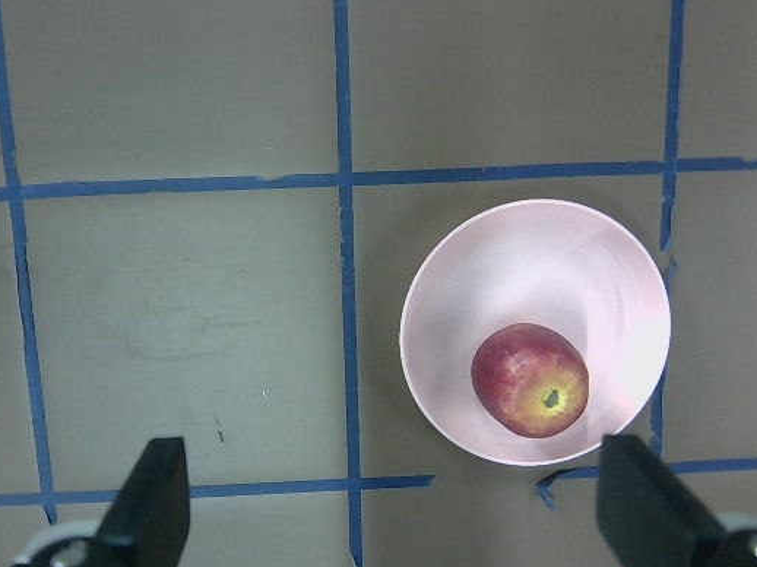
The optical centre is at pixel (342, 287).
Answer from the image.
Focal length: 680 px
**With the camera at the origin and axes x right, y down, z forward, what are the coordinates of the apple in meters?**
(0.124, 0.060, 0.451)

